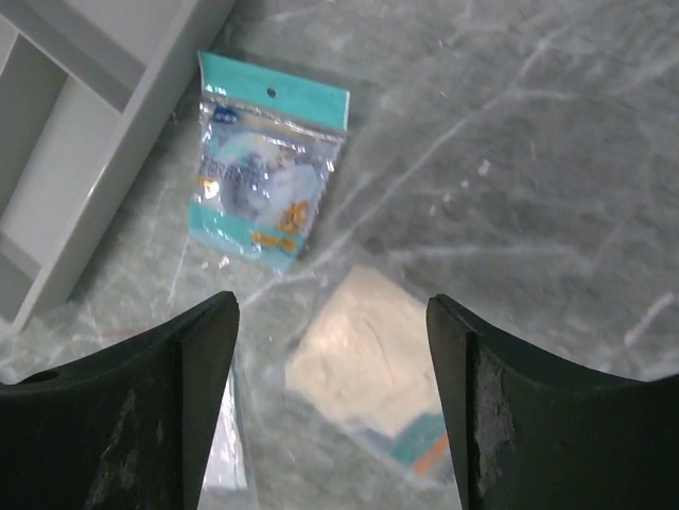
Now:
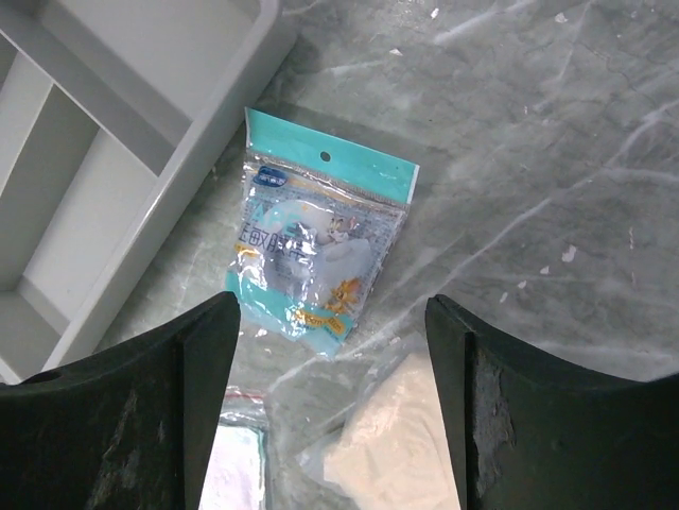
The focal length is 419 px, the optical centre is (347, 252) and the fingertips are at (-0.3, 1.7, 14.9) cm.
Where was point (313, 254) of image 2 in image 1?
[265, 181]
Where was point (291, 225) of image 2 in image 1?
[244, 156]
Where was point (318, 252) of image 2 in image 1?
[270, 178]
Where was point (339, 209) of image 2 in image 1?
[285, 140]
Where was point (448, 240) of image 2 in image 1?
[382, 163]
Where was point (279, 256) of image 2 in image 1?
[235, 186]
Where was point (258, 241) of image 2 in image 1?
[216, 173]
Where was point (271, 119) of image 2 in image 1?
[221, 61]
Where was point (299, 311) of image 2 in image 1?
[255, 233]
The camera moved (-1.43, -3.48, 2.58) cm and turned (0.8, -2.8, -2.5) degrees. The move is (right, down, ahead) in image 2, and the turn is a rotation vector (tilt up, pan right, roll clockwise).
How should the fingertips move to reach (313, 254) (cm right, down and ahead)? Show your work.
Match in image 1: (265, 181)
Lens distortion: small
Corrected for the turn = (265, 181) rotated by (-0.8, 2.8, 2.5) degrees = (289, 185)
Shift in y = 185 - 254 = -69 px
Pixels from centre = 185 - 252 = -67 px
Depth = (focal length × move down - pixels from centre × move ahead) / shift = (419 × (-3.48) - (-67) × 2.58) / (-69) = (-1458.12 - (-172.86)) / (-69) = -1285.26 / (-69) = 18.6 cm
Right of the camera = (x - centre x) × depth / focal length = (313 - 347) × 18.6 / 419 = -1.5 cm
Down from the camera = (y - centre y) × depth / focal length = (254 - 252) × 18.6 / 419 = 0.1 cm
From the fingertips = (right, down, depth) - fingertips = (-1.5, 0.1, 18.6) - (-0.3, 1.7, 14.9) = (-1.2, -1.6, 3.7) cm
Between the fingers? no
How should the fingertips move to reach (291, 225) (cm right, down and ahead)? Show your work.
Match in image 1: (244, 156)
Lens distortion: small
Corrected for the turn = (244, 156) rotated by (-0.8, 2.8, 2.5) degrees = (270, 159)
Shift in y = 159 - 225 = -66 px
Pixels from centre = 159 - 252 = -93 px
Depth = (focal length × move down - pixels from centre × move ahead) / shift = (419 × (-3.48) - (-93) × 2.58) / (-66) = (-1458.12 - (-239.94)) / (-66) = -1218.18 / (-66) = 18.5 cm
Right of the camera = (x - centre x) × depth / focal length = (291 - 347) × 18.5 / 419 = -2.5 cm
Down from the camera = (y - centre y) × depth / focal length = (225 - 252) × 18.5 / 419 = -1.2 cm
From the fingertips = (right, down, depth) - fingertips = (-2.5, -1.2, 18.5) - (-0.3, 1.7, 14.9) = (-2.2, -2.9, 3.6) cm
Between the fingers? no
